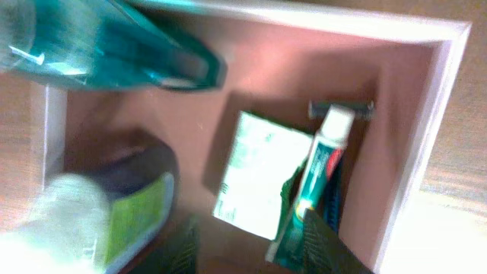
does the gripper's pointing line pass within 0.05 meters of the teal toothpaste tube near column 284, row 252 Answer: No
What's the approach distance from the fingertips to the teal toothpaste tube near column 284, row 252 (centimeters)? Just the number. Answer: 6.3
